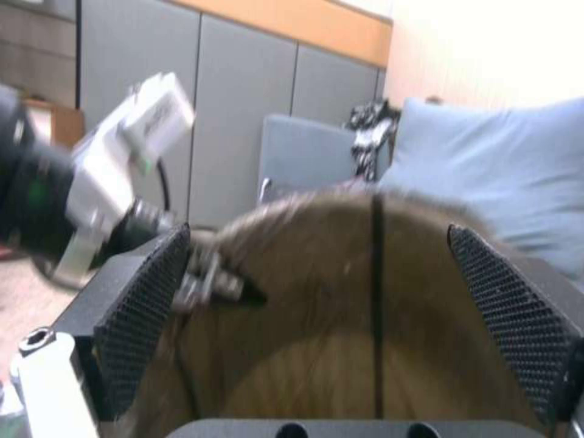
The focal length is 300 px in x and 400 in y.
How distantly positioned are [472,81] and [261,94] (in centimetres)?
105.6

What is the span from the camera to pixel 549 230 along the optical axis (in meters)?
0.812

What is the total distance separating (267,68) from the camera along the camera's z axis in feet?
5.571

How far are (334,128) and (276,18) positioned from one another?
1.836ft

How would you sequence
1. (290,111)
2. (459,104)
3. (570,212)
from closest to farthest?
(570,212) < (459,104) < (290,111)

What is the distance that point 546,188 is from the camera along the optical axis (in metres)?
0.850

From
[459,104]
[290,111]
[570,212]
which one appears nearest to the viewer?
[570,212]

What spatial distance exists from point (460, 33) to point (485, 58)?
0.191m

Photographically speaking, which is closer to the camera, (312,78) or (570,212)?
(570,212)

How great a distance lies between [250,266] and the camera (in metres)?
0.227

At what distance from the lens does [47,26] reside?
1.419 meters

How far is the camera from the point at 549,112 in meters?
0.904

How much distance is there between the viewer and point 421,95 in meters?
1.560

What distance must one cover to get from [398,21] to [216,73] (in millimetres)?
1108

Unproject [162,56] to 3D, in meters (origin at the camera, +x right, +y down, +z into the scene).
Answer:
(-0.686, -0.639, 1.546)

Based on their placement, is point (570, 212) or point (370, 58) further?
point (370, 58)

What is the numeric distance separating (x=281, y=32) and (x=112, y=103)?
93.6 centimetres

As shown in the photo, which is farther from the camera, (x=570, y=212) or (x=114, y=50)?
(x=114, y=50)

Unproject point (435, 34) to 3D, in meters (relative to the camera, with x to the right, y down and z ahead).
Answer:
(0.712, -0.694, 1.486)

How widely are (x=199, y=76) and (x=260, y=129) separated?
15.52 inches

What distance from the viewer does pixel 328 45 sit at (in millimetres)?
1757

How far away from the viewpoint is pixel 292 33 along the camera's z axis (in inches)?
66.58

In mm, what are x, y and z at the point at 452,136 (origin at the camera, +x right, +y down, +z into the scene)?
(568, -223, 1065)
